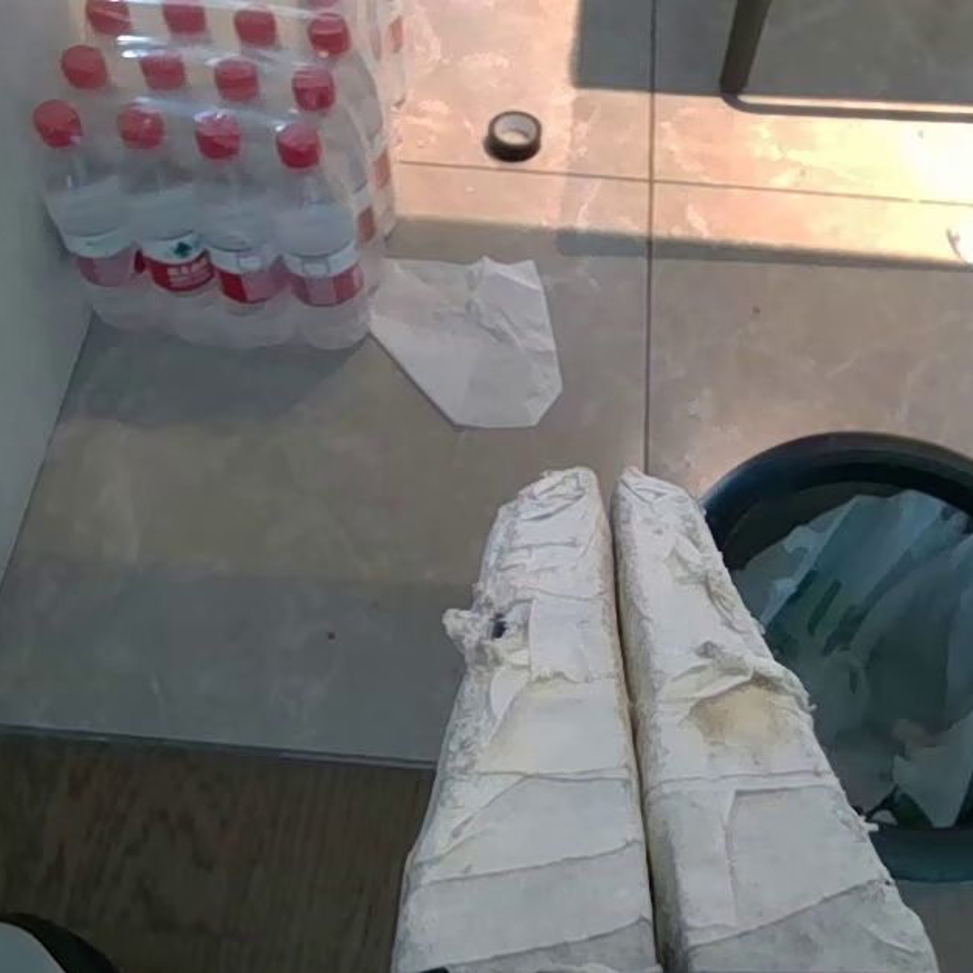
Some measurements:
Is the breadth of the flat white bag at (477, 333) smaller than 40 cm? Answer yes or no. yes
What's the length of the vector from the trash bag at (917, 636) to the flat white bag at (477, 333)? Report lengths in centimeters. 53.5
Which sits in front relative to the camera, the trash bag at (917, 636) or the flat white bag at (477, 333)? trash bag
